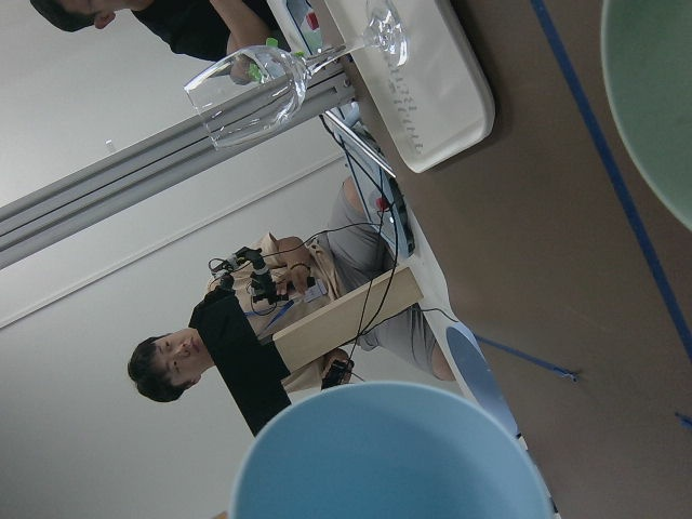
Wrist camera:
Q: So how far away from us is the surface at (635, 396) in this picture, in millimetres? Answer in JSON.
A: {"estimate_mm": 394}
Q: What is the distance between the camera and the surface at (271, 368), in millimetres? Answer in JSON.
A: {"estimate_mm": 1250}
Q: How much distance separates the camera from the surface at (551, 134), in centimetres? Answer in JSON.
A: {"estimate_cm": 33.1}
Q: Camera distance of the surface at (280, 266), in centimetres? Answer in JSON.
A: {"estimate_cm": 160.5}
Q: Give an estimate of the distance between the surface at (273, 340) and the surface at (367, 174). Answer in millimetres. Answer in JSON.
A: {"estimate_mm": 480}
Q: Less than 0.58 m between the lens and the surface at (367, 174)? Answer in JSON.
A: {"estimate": false}
